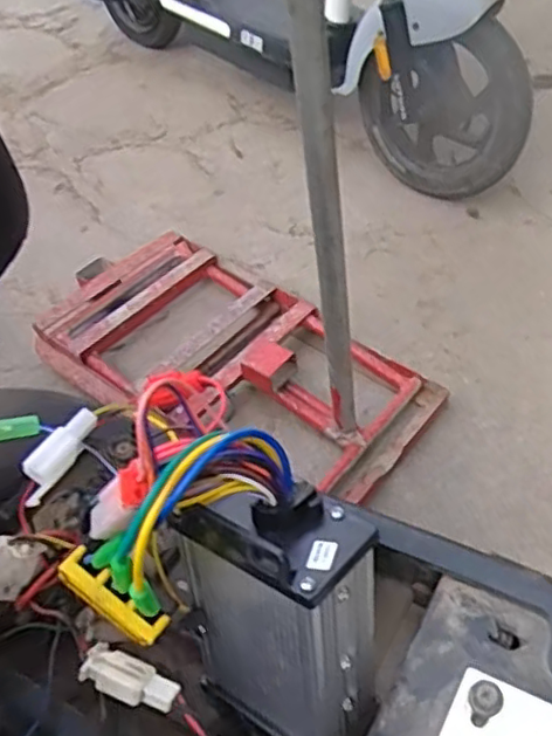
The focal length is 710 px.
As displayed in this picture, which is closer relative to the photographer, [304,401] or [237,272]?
[304,401]

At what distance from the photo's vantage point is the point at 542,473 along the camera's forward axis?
3.220 feet

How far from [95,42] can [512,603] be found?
77.90 inches

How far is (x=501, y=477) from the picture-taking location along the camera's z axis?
98.2 centimetres

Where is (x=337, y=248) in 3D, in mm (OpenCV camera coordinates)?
(69, -131, 771)

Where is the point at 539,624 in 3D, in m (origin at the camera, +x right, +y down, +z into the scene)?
(0.110, 0.106, 0.285)

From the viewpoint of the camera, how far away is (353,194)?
139.8 cm

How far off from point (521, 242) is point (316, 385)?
49.1 centimetres

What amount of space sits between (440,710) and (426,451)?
766 millimetres

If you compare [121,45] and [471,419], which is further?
[121,45]

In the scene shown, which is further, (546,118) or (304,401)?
(546,118)

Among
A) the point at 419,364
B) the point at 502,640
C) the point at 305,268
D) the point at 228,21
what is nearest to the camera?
the point at 502,640

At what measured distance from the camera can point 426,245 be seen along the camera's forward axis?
1.302 m

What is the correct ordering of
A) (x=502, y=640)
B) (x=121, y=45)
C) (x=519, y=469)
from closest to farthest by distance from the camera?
(x=502, y=640) → (x=519, y=469) → (x=121, y=45)

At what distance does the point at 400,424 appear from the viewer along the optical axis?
1.048 meters

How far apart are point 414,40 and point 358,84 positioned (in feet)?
0.504

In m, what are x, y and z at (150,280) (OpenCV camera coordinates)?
(-0.210, -0.151, 1.237)

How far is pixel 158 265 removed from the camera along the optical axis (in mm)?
1248

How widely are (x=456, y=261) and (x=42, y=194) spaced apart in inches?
32.76

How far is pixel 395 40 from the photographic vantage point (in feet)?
4.054

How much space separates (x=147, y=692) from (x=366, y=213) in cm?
118.7

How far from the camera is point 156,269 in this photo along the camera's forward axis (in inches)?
49.11

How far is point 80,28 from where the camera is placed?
6.243 ft
